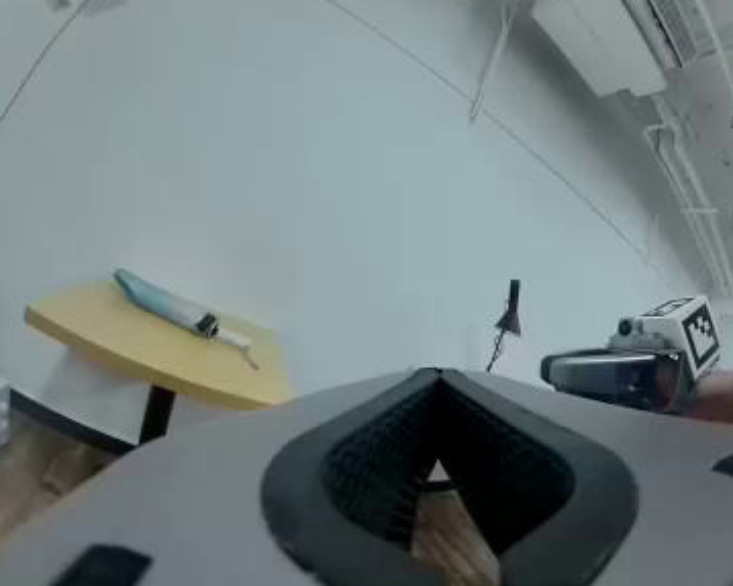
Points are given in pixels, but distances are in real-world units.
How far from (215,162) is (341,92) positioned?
59.9 centimetres

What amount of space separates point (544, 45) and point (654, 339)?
2367 millimetres

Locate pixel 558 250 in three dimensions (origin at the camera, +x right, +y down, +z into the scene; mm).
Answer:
(1251, -237, 1762)

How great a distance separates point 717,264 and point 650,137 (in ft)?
9.72

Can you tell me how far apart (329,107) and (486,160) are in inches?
34.65

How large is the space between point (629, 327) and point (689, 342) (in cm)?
7.3

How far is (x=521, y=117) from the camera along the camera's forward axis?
149.7 centimetres

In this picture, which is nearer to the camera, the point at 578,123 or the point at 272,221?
the point at 272,221

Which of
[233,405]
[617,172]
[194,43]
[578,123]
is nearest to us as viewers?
[233,405]

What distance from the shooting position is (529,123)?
4.996ft

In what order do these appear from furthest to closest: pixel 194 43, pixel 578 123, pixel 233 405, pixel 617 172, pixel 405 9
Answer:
pixel 617 172
pixel 578 123
pixel 405 9
pixel 194 43
pixel 233 405

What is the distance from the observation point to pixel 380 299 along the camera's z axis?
4.561 ft

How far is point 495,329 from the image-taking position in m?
1.65

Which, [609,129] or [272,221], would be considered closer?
[272,221]

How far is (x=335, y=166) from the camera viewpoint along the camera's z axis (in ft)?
4.00

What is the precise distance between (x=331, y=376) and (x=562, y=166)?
6.255 ft

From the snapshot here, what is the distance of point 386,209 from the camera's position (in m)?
1.33

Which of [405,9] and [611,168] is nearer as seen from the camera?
[405,9]

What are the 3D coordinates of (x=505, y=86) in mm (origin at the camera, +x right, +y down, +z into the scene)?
(795, -1210, 1420)

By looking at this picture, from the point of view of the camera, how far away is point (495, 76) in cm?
138.5

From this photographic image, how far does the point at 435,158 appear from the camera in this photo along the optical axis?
4.455 feet

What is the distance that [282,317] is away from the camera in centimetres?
126.2

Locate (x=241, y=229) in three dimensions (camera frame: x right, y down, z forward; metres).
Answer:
(-0.478, -0.223, 1.155)
